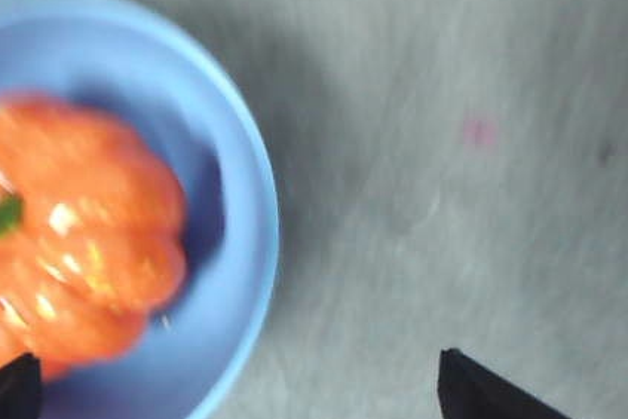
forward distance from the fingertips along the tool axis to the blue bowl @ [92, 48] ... 11 cm
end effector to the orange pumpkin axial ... 6 cm
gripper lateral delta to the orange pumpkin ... 5 cm left
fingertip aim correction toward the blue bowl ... 5 cm left, 4 cm up
